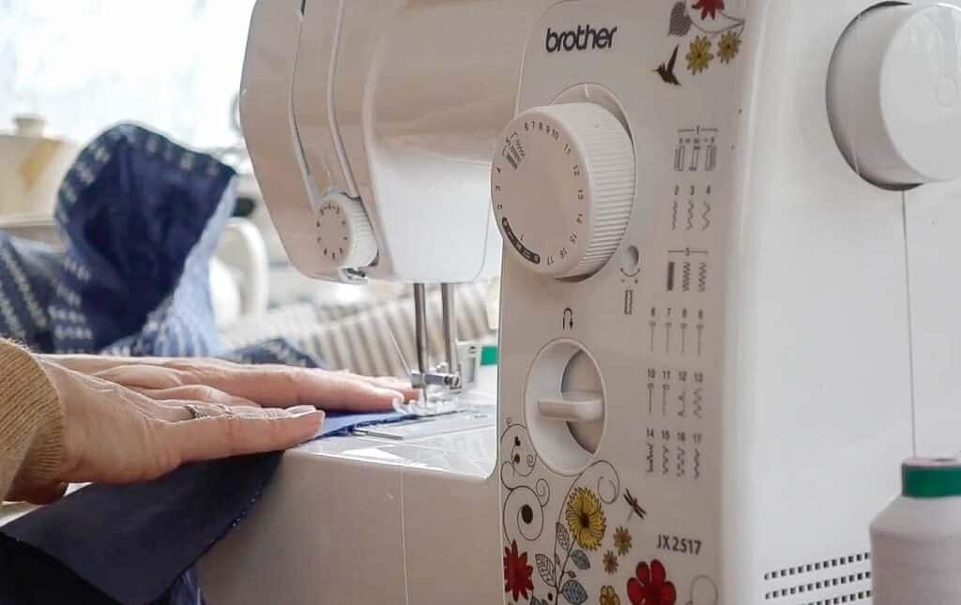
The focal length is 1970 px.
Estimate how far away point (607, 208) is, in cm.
58.1
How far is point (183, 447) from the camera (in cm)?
67.0
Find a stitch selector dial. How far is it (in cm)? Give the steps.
Position in the image: (564, 188)
Endpoints: (558, 278), (570, 103)
Span in pixels = sqrt((570 - 558)**2 + (278 - 103)**2) = 175 px
True span ~ 5.2 cm
Depth = focal length * true span / span in pixels = 1970 * 5.2 / 175 = 58.5 cm
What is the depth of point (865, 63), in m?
0.56
